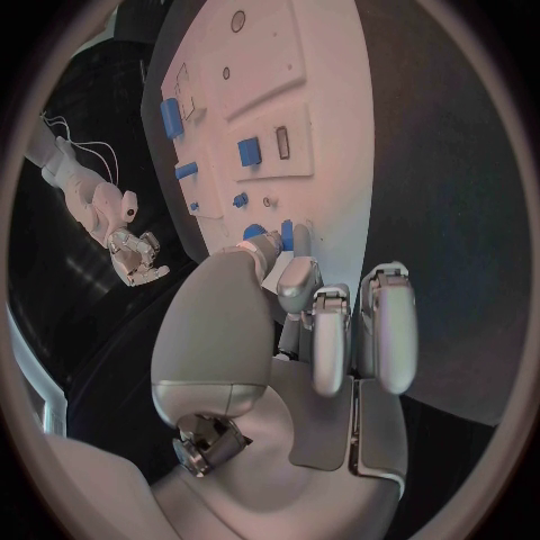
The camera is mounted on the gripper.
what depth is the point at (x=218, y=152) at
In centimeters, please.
19.4 centimeters
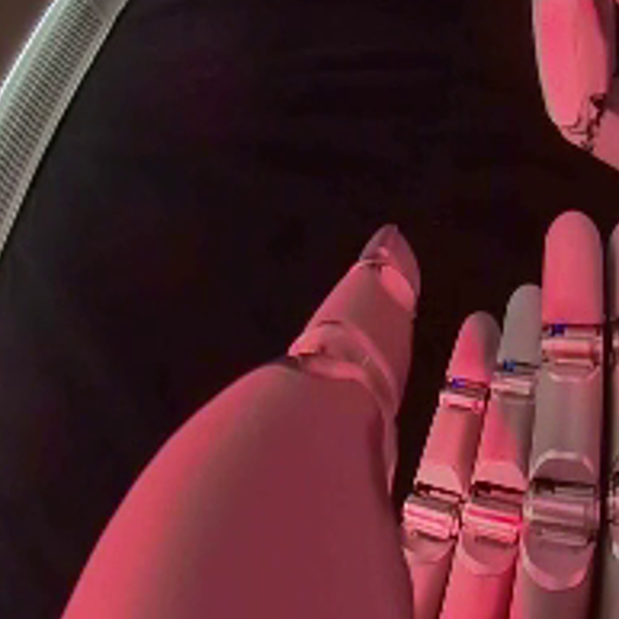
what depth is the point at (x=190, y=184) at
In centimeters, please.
85.6 centimeters
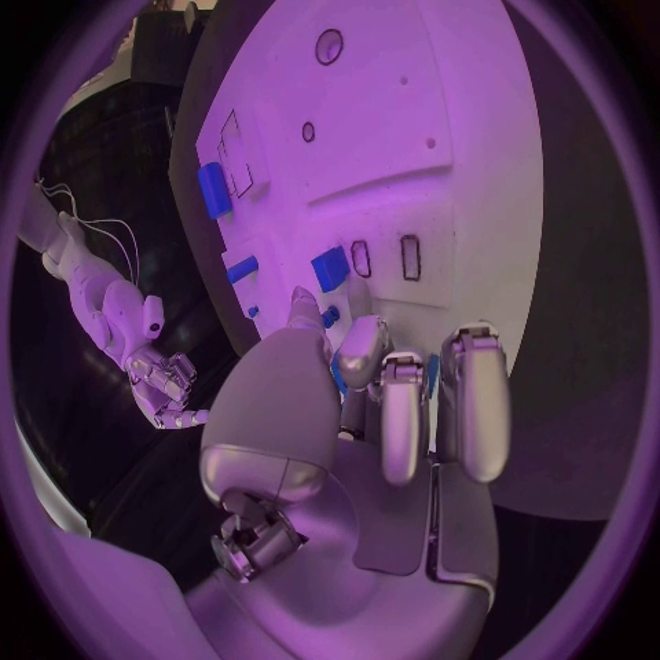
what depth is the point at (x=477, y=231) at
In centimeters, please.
8.2 centimeters
